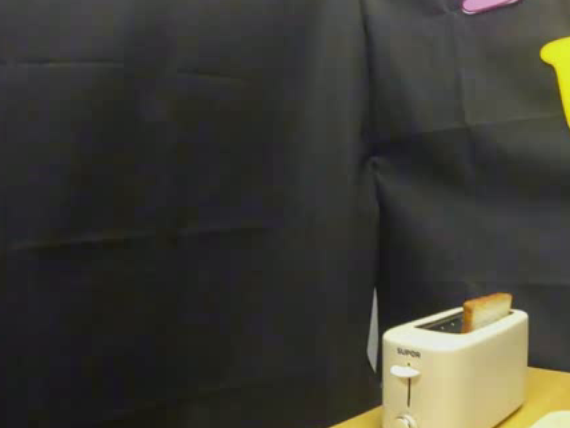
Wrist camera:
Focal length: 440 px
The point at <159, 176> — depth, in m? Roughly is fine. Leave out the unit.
0.78
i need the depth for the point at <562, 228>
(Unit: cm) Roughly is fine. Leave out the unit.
69
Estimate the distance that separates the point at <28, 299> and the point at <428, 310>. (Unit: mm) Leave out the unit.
794
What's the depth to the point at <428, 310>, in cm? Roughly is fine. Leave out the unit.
89
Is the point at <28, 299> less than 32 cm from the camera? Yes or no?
no
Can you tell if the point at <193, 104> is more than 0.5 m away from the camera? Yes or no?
yes
